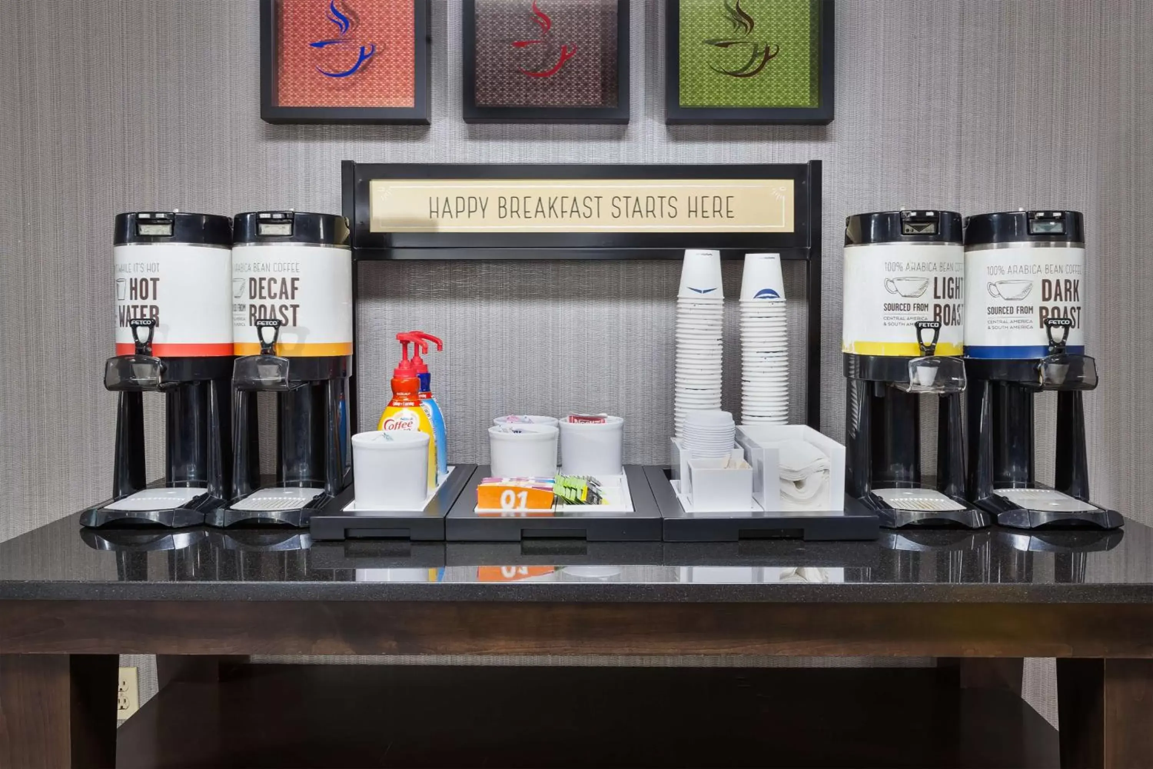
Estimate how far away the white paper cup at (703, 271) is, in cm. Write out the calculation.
Edges: (700, 249), (700, 298)
Physical size ≈ 8.3 cm
Size in pixels = 298 − 249 = 49 px
Focal length ≈ 820 px
Distance = focal length × physical size ÷ size in pixels = 820 × 8.3 ÷ 49 = 138.9 cm
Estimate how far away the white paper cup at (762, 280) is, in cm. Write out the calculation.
Edges: (762, 253), (762, 299)
Physical size ≈ 7.9 cm
Size in pixels = 299 − 253 = 46 px
Distance = focal length × physical size ÷ size in pixels = 820 × 7.9 ÷ 46 = 140.8 cm
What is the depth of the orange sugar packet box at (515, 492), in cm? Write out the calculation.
Edges: (476, 495), (555, 496)
Physical size ≈ 11.1 cm
Size in pixels = √((555 − 476)² + (496 − 495)²) = 79 px
Distance = focal length × physical size ÷ size in pixels = 820 × 11.1 ÷ 79 = 115.2 cm
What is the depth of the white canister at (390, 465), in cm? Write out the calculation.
Edges: (390, 430), (390, 511)
Physical size ≈ 11.4 cm
Size in pixels = 511 − 430 = 81 px
Distance = focal length × physical size ÷ size in pixels = 820 × 11.4 ÷ 81 = 115.4 cm
